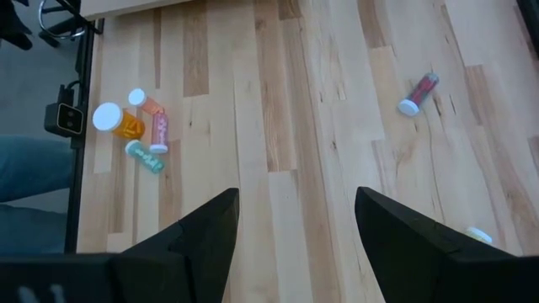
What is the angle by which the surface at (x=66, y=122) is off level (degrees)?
Roughly 86°

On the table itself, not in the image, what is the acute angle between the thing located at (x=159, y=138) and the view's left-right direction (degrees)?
Roughly 78°

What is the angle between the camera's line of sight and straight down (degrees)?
Roughly 17°

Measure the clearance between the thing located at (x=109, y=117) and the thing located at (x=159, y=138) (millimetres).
Roughly 16 millimetres

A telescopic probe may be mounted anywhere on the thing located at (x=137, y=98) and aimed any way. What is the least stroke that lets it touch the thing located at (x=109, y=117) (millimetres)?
Roughly 13 millimetres

